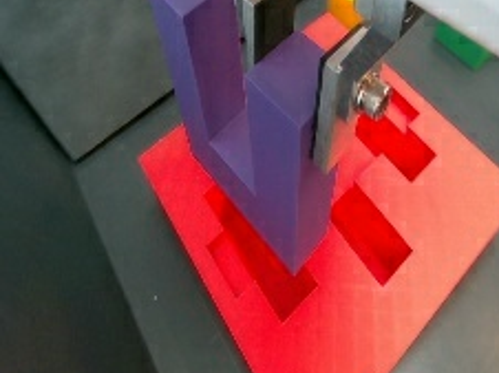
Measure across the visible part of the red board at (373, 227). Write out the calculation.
Real span ≈ 23.8 cm
Opposite edges: (219, 312), (493, 163)
Apparent span = √((493 − 219)² + (312 − 163)²) = 312 px
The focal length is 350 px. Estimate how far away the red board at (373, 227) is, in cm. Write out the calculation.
Distance from the camera = focal length × real span / apparent span = 350 × 23.8 / 312 = 26.7 cm
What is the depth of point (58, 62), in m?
0.354
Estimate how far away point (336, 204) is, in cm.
29.7
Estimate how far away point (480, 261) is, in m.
0.307
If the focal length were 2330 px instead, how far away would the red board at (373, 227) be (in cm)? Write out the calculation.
Distance from the camera = focal length × real span / apparent span = 2330 × 23.8 / 312 = 177.7 cm
